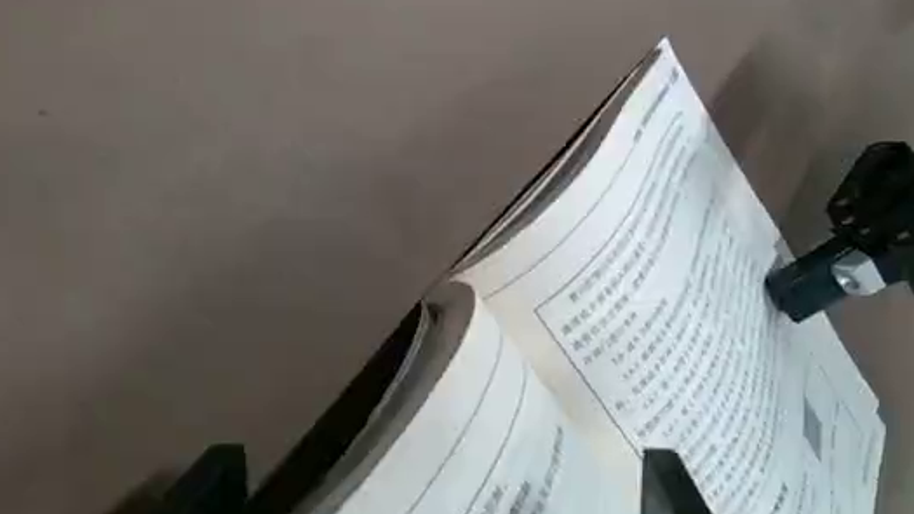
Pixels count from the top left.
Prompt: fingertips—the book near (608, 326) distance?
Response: 8.8 cm

